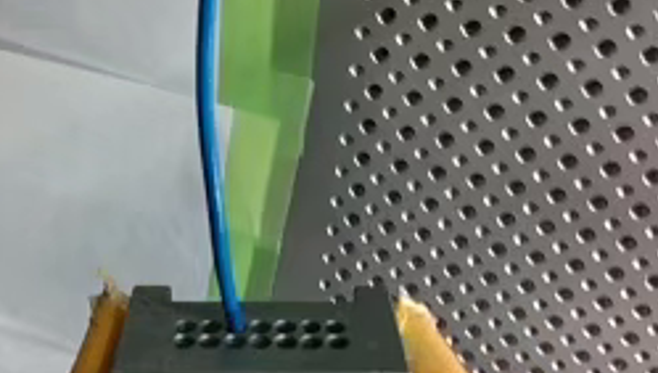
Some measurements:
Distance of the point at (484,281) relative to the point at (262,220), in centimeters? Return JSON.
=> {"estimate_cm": 13.1}
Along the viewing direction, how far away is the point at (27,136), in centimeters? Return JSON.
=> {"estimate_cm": 47.8}
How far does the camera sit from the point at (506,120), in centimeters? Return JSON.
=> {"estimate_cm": 40.6}
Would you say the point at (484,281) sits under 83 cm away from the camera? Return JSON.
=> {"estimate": true}
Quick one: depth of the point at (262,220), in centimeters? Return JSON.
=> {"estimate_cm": 46.6}
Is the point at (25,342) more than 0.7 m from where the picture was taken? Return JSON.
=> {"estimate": false}
